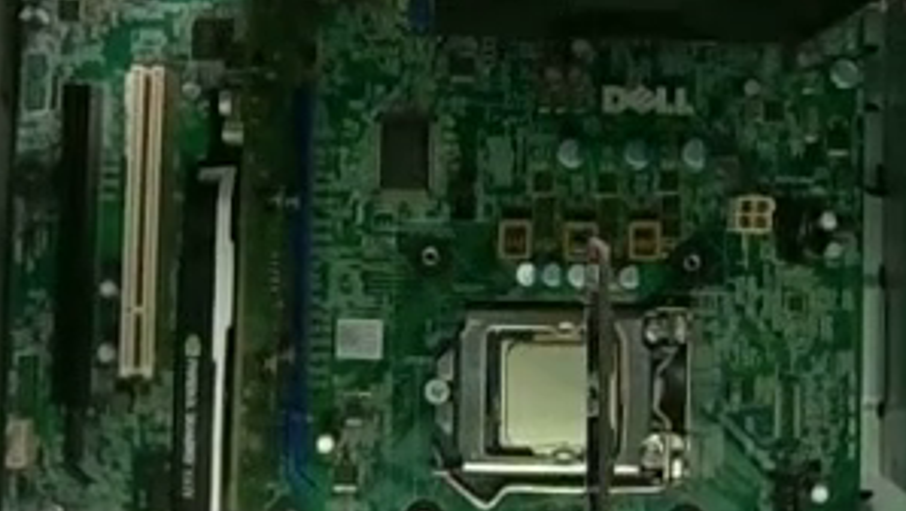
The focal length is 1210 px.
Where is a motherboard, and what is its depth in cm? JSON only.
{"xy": [311, 214], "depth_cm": 34.0}
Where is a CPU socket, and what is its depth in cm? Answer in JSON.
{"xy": [515, 366], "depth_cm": 34.0}
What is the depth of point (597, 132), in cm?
34.9
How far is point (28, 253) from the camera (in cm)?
34.3
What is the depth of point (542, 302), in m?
0.343
